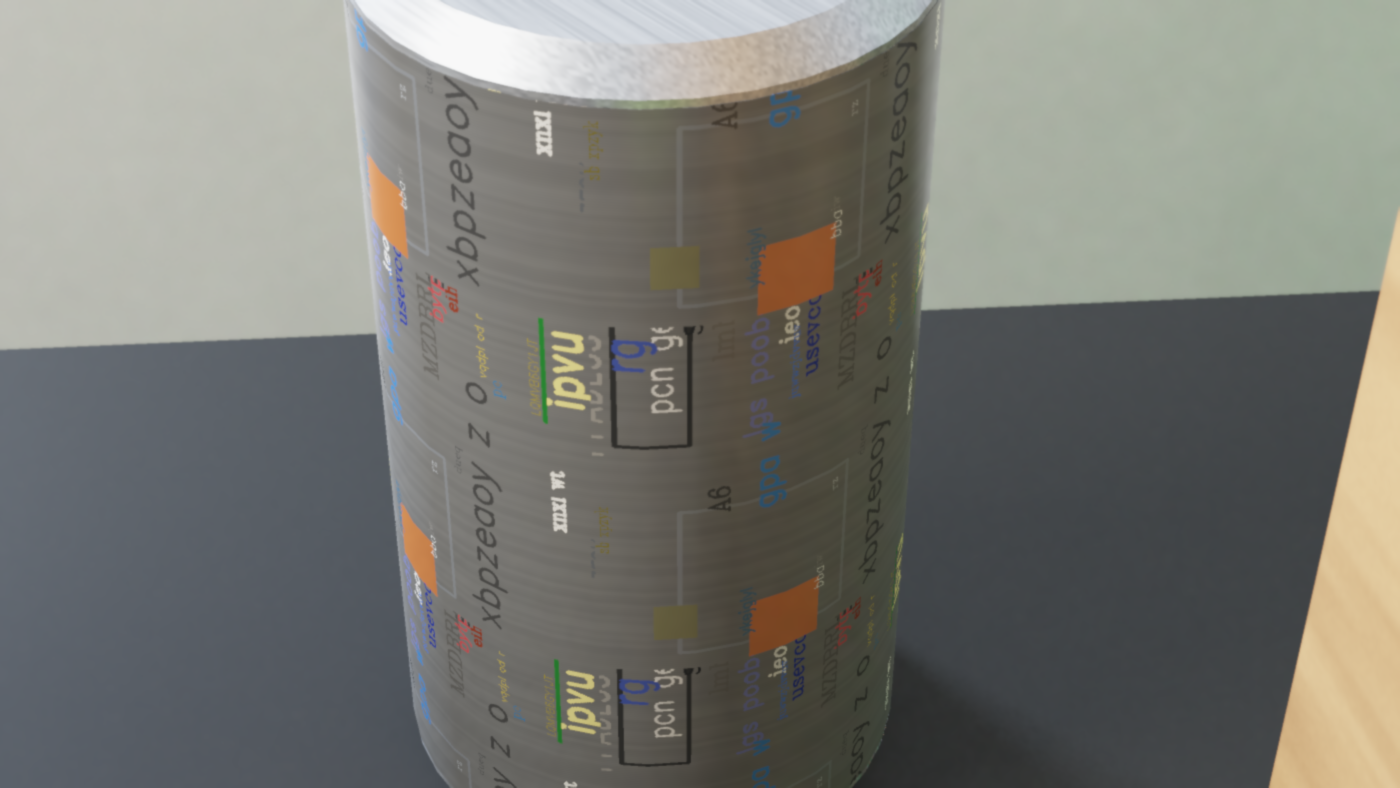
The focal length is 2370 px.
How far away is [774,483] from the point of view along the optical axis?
26.9 centimetres

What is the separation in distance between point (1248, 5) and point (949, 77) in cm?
8.2

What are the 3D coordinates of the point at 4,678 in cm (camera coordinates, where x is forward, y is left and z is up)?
(33.6, 9.8, -4.0)

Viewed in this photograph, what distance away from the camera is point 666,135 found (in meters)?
0.236

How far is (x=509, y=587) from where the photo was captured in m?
0.279

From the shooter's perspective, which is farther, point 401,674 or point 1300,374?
point 1300,374

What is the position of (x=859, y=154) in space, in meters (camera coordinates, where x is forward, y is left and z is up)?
(0.248, -0.017, 0.025)

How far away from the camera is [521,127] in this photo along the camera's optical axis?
23.8cm

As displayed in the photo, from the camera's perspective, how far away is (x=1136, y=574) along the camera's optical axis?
1.161 ft

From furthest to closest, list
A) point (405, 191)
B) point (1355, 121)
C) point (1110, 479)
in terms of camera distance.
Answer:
point (1355, 121), point (1110, 479), point (405, 191)

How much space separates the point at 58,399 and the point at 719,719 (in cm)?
14.9

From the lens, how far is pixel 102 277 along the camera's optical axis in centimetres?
66.2

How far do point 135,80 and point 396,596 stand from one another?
1.031ft

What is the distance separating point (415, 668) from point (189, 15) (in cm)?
34.4

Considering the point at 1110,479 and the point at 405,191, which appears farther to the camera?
the point at 1110,479

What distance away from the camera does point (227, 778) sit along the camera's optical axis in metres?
0.321

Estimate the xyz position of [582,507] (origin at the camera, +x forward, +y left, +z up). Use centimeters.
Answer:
(26.7, 1.3, -1.3)

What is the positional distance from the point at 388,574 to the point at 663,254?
123 millimetres

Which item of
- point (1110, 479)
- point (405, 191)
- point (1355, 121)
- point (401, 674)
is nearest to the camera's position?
point (405, 191)

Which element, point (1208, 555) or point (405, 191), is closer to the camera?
point (405, 191)

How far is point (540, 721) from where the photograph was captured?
29.1 centimetres

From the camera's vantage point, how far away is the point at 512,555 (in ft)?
0.905

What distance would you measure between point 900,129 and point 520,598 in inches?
2.86
